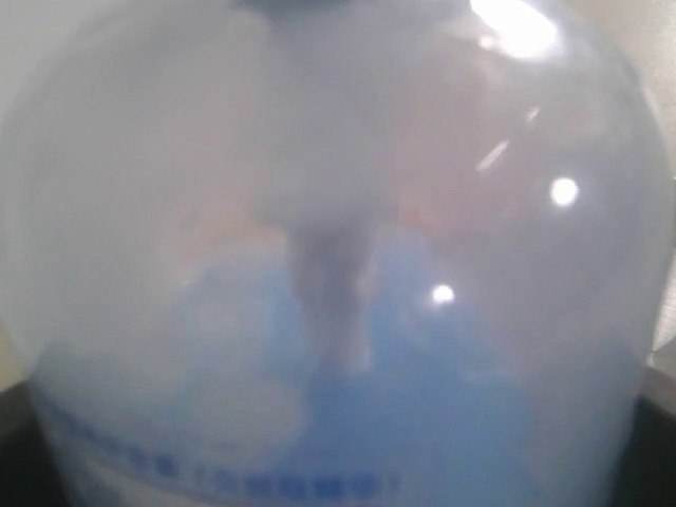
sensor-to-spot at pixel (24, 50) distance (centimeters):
32.3
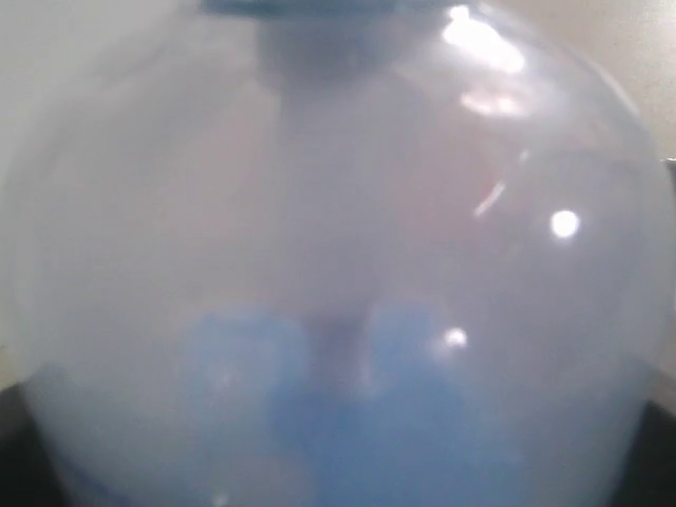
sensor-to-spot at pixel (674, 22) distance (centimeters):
35.8
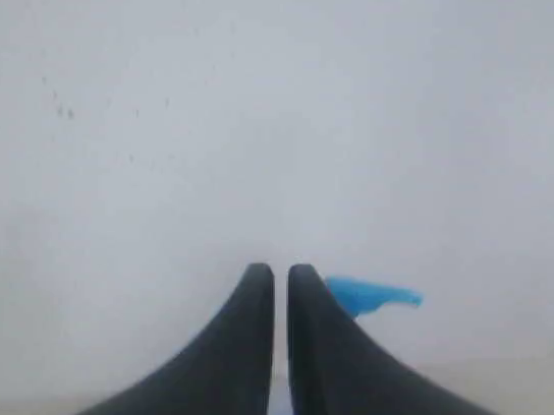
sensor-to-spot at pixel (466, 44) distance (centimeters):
67.6
